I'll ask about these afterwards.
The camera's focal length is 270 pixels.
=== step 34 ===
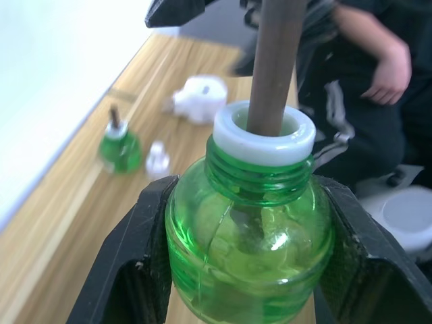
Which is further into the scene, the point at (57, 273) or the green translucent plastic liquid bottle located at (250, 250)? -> the point at (57, 273)
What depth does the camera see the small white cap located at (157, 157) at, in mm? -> 282 millimeters
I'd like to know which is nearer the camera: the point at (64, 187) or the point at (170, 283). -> the point at (170, 283)
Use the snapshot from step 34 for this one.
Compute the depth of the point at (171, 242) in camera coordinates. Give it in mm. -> 66 millimeters
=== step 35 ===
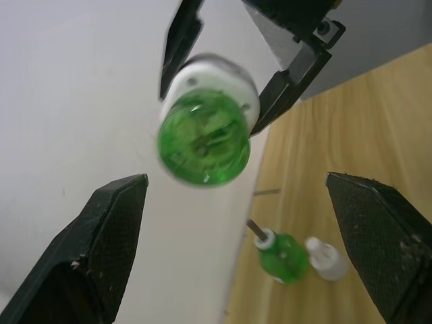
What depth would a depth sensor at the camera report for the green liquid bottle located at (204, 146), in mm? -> 125 millimeters
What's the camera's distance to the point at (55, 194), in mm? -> 213 millimeters
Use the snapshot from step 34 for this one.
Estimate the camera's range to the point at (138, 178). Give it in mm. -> 300 millimeters
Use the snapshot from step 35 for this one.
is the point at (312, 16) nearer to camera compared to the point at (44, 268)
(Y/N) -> N
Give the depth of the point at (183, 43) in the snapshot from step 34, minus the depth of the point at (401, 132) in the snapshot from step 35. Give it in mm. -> 199 millimeters
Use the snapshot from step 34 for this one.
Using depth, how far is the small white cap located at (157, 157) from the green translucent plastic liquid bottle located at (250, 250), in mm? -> 232 millimeters
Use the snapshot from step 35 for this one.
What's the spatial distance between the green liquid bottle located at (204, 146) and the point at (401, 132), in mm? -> 297 millimeters
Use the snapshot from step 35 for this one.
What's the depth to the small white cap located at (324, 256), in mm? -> 236 millimeters
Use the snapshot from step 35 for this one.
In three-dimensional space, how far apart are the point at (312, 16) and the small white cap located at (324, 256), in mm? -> 195 millimeters
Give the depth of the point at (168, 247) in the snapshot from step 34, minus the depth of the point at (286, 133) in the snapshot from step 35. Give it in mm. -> -413 millimeters
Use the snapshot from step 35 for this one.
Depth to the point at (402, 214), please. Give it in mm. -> 66 millimeters
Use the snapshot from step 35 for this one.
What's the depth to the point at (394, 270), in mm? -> 66 millimeters
